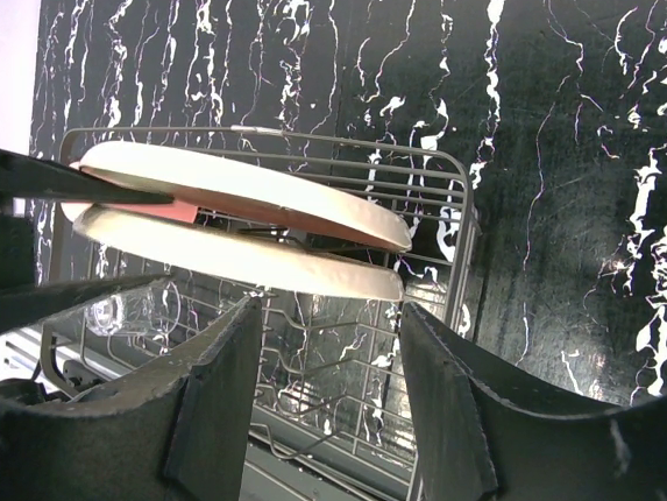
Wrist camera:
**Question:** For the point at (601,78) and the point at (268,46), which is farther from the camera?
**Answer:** the point at (268,46)

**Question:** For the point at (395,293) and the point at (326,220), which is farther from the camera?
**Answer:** the point at (395,293)

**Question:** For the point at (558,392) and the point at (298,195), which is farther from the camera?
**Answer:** the point at (298,195)

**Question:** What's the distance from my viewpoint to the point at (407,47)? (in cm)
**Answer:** 36.2 centimetres

